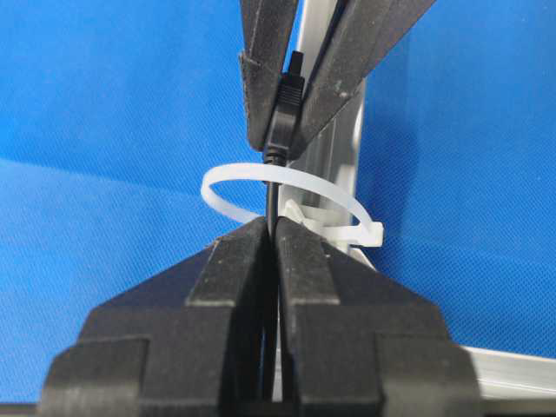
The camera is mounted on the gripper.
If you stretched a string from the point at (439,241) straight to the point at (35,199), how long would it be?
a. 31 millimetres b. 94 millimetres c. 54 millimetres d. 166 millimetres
d

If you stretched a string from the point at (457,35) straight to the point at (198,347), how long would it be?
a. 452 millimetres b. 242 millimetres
b

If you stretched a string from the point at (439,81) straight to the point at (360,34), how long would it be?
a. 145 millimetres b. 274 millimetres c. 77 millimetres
a

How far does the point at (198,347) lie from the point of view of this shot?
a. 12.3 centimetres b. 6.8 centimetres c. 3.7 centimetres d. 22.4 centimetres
b

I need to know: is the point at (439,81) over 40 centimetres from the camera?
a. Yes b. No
b

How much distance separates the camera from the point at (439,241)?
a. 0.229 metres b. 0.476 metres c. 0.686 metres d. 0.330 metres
a

